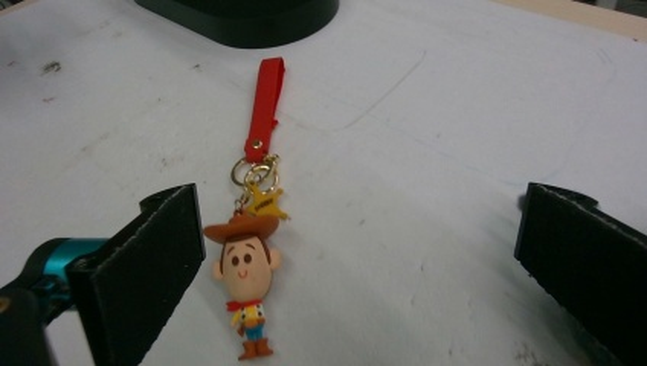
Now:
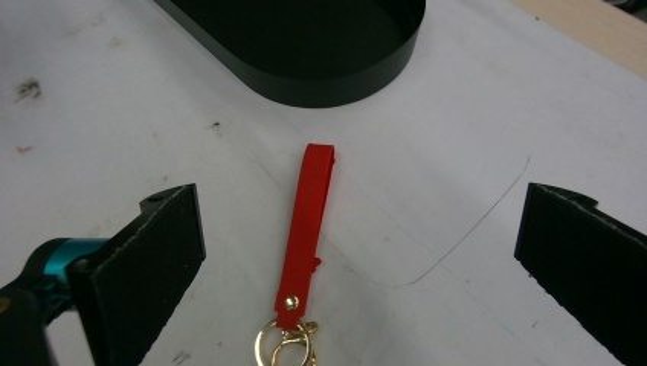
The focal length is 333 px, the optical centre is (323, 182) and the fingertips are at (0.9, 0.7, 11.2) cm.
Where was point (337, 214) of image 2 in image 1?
[290, 99]
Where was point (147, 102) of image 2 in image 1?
[143, 62]
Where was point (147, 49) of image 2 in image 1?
[142, 35]
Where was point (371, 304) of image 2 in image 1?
[318, 141]
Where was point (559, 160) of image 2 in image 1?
[446, 50]
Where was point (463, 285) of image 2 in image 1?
[384, 123]
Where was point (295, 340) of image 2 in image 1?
[262, 167]
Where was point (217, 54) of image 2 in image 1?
[195, 26]
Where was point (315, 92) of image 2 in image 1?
[267, 30]
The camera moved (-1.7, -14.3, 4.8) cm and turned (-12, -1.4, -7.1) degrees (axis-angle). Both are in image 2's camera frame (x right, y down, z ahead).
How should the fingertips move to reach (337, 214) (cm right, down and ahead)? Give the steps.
Same point in image 1: (290, 99)
Lens distortion: small
Without the rotation = (290, 99) rotated by (12, 1.4, 7.1) degrees = (312, 17)
Disparity in y = 17 - 214 = -197 px
Pixels from centre = 17 - 182 = -165 px
Depth = (focal length * move down - pixels from centre * move ahead) / disparity = (333 * (-14.3) - (-165) * 4.8) / (-197) = (-4761.9 - (-792)) / (-197) = -3969.9 / (-197) = 20.2 cm
Right of the camera = (x - centre x) * depth / focal length = (337 - 323) * 20.2 / 333 = 0.8 cm
Down from the camera = (y - centre y) * depth / focal length = (214 - 182) * 20.2 / 333 = 1.9 cm
From the fingertips = (right, down, depth) - fingertips = (0.8, 1.9, 20.2) - (0.9, 0.7, 11.2) = (-0.1, 1.2, 9.0) cm
Between the fingers? no
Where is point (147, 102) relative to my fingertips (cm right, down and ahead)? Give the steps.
Same point in image 1: (143, 62)
Lens distortion: small
Without the rotation = (143, 62) rotated by (12, 1.4, 7.1) degrees = (156, -46)
Disparity in y = -46 - 102 = -148 px
Pixels from centre = -46 - 182 = -228 px
Depth = (focal length * move down - pixels from centre * move ahead) / disparity = (333 * (-14.3) - (-228) * 4.8) / (-148) = (-4761.9 - (-1094.4)) / (-148) = -3667.5 / (-148) = 24.8 cm
Right of the camera = (x - centre x) * depth / focal length = (147 - 323) * 24.8 / 333 = -13.1 cm
Down from the camera = (y - centre y) * depth / focal length = (102 - 182) * 24.8 / 333 = -6.0 cm
From the fingertips = (right, down, depth) - fingertips = (-13.1, -6.0, 24.8) - (0.9, 0.7, 11.2) = (-14.0, -6.7, 13.6) cm
Between the fingers? no
